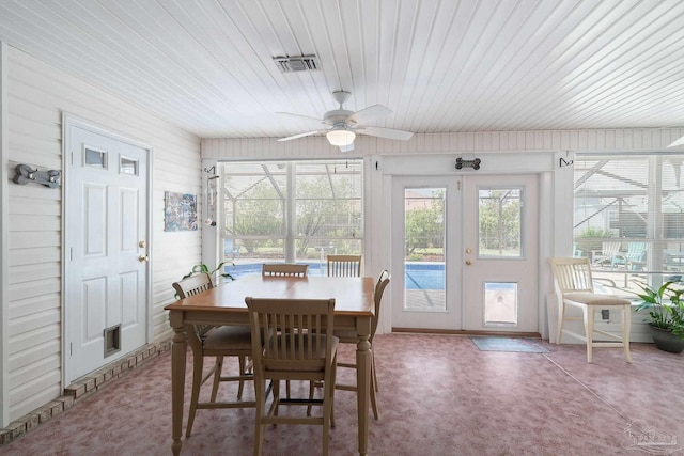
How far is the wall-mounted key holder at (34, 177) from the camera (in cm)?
231.1
